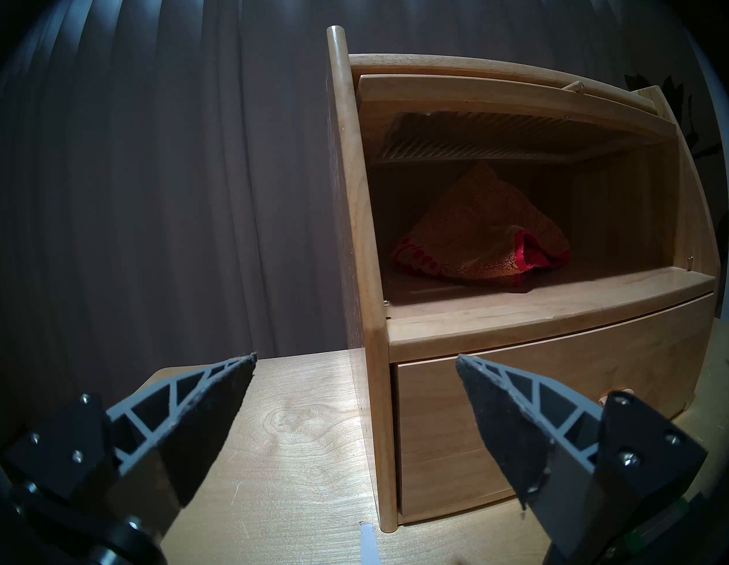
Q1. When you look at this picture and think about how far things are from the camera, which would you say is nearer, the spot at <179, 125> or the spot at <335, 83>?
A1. spot at <335, 83>

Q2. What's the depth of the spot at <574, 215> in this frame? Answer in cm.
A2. 43.5

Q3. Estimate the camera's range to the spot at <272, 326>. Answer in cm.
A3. 104.6

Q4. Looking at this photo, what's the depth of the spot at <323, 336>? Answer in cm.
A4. 108.2

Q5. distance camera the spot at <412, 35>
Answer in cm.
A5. 94.7

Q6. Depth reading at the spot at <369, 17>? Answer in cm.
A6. 92.1

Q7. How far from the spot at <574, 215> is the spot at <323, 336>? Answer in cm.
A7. 88.4

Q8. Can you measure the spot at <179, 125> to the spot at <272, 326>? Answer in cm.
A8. 79.8

